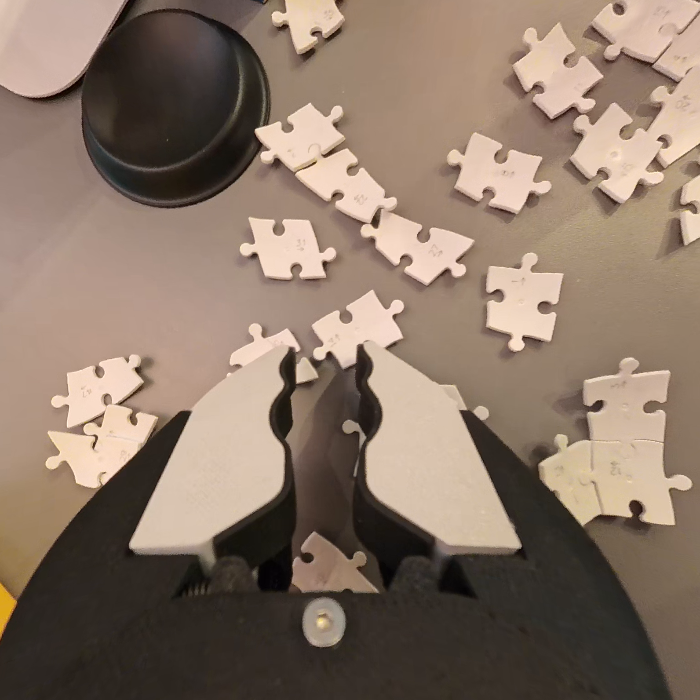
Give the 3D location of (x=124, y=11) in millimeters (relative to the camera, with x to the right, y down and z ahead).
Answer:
(-111, -163, 179)

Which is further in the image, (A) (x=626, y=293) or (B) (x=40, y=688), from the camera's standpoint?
(A) (x=626, y=293)

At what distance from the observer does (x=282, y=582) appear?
0.462 feet

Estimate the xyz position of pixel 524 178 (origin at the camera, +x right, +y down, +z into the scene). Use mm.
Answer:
(71, -69, 158)

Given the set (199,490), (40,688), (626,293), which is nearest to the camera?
(40,688)

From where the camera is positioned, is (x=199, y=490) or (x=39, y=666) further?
(x=199, y=490)

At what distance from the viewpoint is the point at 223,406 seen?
0.299ft

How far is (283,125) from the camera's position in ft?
0.55

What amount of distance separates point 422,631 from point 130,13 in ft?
0.88

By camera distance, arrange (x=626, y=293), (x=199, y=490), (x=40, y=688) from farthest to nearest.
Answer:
(x=626, y=293), (x=199, y=490), (x=40, y=688)

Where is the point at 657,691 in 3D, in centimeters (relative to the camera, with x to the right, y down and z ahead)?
(4.0, 4.5, 4.5)

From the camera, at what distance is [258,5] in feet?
0.58

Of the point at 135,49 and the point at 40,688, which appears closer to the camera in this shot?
the point at 40,688

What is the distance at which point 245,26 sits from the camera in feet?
0.57

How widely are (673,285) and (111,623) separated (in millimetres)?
204

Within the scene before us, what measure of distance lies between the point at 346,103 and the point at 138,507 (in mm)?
178

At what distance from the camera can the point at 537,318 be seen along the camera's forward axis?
15.0cm

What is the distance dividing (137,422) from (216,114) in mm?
139

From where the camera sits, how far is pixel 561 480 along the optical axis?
0.14 meters

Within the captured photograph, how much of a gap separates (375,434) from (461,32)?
183 millimetres

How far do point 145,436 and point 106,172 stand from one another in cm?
12.3

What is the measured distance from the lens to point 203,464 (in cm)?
7.4

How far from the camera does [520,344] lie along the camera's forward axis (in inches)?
5.83
